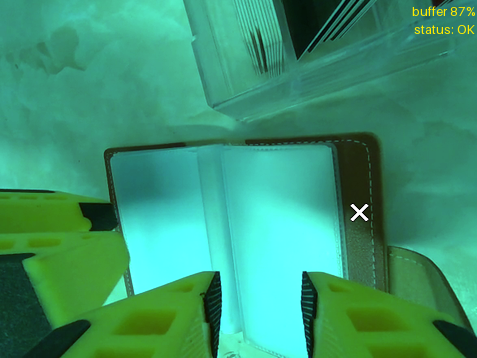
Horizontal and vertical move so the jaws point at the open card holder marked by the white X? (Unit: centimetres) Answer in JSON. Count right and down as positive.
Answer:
{"right_cm": 3.4, "down_cm": -0.9}
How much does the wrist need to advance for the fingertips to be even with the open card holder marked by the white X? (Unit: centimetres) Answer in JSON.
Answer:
{"answer_cm": 2.4}
